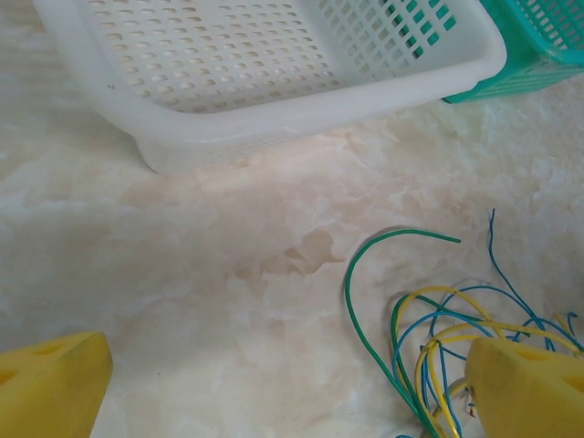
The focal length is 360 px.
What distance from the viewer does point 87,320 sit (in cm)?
17.7

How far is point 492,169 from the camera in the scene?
0.365 meters

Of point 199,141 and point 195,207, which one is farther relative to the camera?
point 195,207

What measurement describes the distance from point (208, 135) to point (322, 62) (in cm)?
22.5

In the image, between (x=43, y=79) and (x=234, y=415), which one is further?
(x=43, y=79)

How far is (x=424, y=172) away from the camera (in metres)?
0.321

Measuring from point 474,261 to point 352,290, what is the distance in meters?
0.130

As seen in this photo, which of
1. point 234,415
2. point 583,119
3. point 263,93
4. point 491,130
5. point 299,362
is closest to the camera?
point 234,415

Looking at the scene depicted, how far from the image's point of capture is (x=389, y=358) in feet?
0.778

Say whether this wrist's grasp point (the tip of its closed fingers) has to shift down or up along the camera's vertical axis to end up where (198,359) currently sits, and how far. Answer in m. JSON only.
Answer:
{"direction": "down", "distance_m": 0.039}

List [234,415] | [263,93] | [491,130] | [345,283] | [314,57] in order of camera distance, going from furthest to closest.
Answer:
[491,130], [314,57], [263,93], [345,283], [234,415]

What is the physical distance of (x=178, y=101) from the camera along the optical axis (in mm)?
238

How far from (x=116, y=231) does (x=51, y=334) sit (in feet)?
0.194

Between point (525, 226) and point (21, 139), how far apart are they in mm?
415

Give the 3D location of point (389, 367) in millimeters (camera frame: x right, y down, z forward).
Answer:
(68, 96, 235)

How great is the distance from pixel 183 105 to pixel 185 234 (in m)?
0.089

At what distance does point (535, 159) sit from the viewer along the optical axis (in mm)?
407

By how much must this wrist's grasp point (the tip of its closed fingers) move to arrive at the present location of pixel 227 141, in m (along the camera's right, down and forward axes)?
(-0.021, -0.063, 0.033)

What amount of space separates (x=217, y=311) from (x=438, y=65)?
230 millimetres

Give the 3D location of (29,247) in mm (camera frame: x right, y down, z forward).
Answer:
(-129, 13, 179)

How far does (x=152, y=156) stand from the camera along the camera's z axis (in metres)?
0.205

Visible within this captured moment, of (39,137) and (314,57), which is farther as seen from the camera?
(314,57)

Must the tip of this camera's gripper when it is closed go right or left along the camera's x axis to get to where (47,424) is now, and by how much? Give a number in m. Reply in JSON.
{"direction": "left", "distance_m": 0.049}

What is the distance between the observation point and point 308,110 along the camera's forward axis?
14.4 centimetres

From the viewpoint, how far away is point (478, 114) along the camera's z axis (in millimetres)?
392

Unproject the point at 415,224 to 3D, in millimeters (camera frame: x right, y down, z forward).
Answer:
(106, 2, 292)

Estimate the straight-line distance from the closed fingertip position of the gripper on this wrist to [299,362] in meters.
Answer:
0.128
